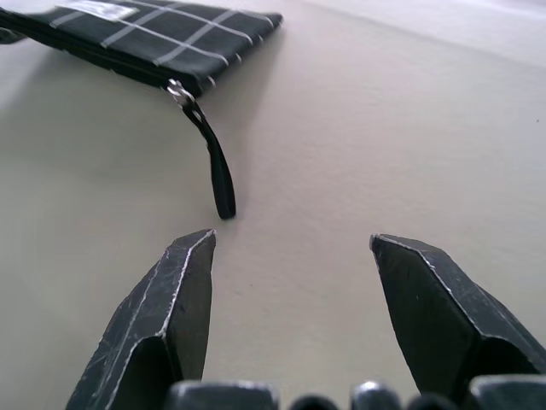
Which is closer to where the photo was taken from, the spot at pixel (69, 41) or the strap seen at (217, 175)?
Comparing how far the spot at pixel (69, 41) and the strap seen at (217, 175) are from the camera, the nearer is the strap seen at (217, 175).
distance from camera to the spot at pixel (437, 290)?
The camera sees the spot at pixel (437, 290) at a depth of 6.7 cm.
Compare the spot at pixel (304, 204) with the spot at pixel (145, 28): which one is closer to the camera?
The nearer to the camera, of the spot at pixel (304, 204) and the spot at pixel (145, 28), is the spot at pixel (304, 204).
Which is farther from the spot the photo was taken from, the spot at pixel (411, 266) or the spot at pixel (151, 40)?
In this photo, of the spot at pixel (411, 266) and the spot at pixel (151, 40), the more distant one is the spot at pixel (151, 40).
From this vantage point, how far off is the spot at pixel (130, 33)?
The spot at pixel (130, 33) lies at roughly 22.5 cm from the camera.
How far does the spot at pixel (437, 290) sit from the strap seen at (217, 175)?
Straight-line distance, the strap seen at (217, 175) to the spot at pixel (437, 290): 13.3 cm.
